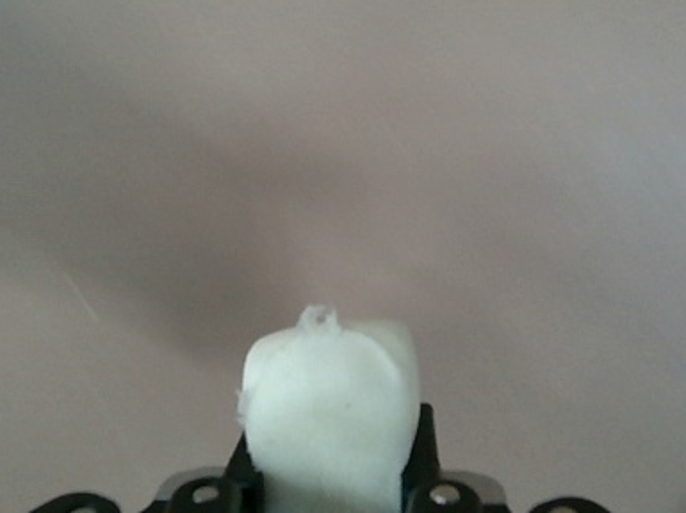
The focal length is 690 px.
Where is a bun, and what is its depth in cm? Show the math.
Position in the image: (328, 431)
Edge pixels: (253, 466), (405, 466)
Size in the image = 405 - 253 = 152 px
Actual size ≈ 2.9 cm
Depth = focal length · actual size / size in the image = 690 · 2.9 / 152 = 13.2 cm
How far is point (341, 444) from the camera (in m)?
0.128
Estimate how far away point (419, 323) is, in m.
0.215
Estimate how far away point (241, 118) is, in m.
0.196
